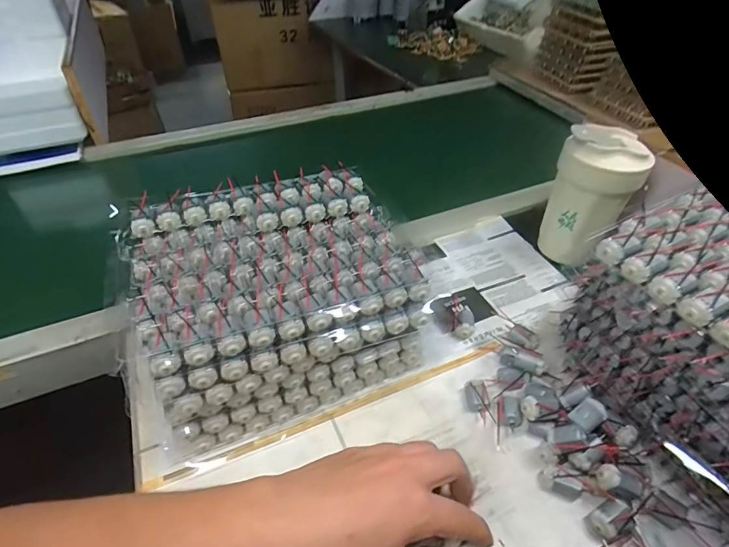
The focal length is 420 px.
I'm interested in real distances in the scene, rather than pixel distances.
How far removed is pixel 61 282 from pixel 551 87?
109.1cm

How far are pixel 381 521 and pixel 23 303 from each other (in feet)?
2.776

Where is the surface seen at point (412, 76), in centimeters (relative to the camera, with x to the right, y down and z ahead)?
(14.5, -59.1, 127.3)

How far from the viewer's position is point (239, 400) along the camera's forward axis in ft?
1.096

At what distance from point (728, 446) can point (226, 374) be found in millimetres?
348

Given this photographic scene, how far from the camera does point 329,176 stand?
0.431m

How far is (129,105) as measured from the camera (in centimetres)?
151.2

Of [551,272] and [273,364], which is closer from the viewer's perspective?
[273,364]

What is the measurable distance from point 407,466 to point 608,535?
0.159m

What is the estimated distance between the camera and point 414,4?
1.454 meters

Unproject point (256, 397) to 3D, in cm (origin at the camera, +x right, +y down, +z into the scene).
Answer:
(-8.8, 10.2, 34.8)

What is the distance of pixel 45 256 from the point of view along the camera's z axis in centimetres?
76.1

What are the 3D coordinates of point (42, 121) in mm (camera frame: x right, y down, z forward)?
(-516, -244, 681)

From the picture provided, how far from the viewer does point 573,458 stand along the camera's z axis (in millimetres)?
330

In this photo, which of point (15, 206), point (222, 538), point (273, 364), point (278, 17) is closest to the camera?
point (222, 538)

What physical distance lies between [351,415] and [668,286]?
0.263 m

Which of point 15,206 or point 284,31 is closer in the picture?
point 15,206

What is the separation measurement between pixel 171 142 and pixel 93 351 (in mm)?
455

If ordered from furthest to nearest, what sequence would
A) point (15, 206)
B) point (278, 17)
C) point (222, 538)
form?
point (278, 17)
point (15, 206)
point (222, 538)

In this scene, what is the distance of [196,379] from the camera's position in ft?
0.993

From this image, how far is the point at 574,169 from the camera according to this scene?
462mm

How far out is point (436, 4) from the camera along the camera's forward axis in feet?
4.368

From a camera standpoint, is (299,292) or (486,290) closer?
(299,292)
